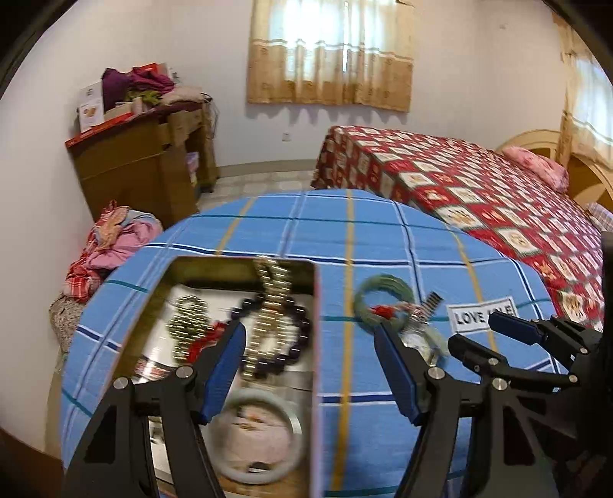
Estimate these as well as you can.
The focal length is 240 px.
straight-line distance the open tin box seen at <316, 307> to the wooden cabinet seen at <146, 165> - 110.7 cm
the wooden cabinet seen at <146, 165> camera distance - 82.0 cm
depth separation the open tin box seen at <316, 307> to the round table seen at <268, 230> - 13.6 cm
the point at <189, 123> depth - 114.1 cm
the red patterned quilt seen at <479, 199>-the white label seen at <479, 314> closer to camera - the white label
